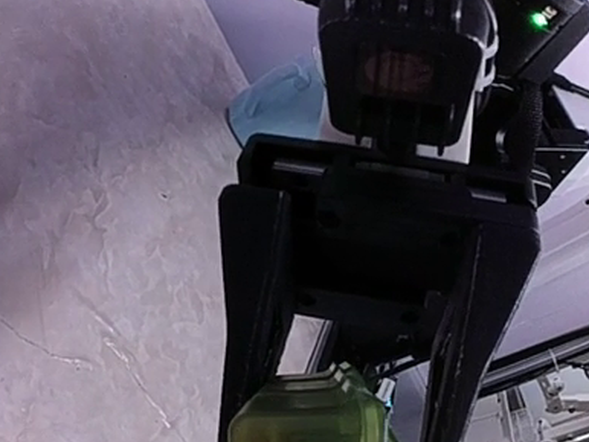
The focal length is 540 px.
Point (185,273) closer than point (429,262)? Answer: no
How far does point (492,291) lie from the point of view of this shot? Answer: Close to 0.145 m.
At what distance from the camera does point (362,51) appear? Answer: Roughly 0.110 m.
What distance separates point (444,197) from the camera? Answer: Around 0.162 m.
How far back from the lens is point (3,293)? Answer: 0.227 m, roughly.
Kindly provide the distance between point (362,51) and point (492,291). Answer: I'd say 0.078 m.
